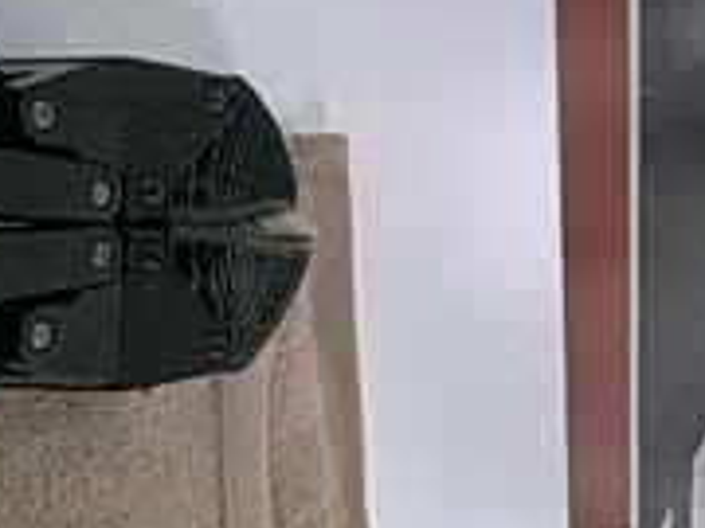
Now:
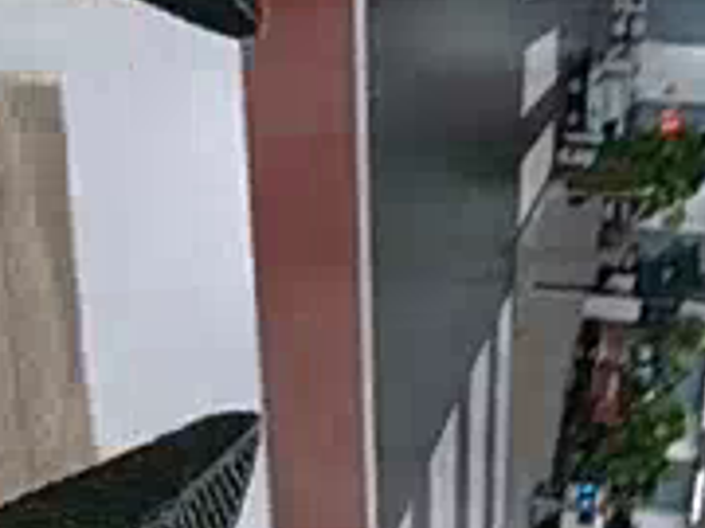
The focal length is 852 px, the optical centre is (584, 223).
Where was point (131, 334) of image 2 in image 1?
[431, 418]
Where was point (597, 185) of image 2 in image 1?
out of view
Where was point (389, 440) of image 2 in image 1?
[653, 440]
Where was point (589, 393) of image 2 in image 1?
out of view
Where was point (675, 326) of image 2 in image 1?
out of view
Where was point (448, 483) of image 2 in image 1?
out of view
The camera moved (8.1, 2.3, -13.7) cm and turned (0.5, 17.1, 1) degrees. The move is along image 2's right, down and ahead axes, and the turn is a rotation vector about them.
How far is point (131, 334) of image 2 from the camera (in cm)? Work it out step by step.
Same point in image 1: (431, 418)
Lens distortion: small
Without the rotation = (431, 418) rotated by (-0.5, -17.1, -1) degrees = (148, 453)
Disparity in y = 453 - 334 = 119 px
Pixels from centre = 453 - 223 = 230 px
Depth = (focal length * move down - pixels from centre * move ahead) / disparity = (852 * 2.3 - 230 * (-13.7)) / 119 = (1959.6 - (-3151)) / 119 = 5110.6 / 119 = 42.9 cm
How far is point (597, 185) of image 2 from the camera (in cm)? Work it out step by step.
Same point in image 1: out of view, so can't triangulate
Depth ≈ 904.1 cm
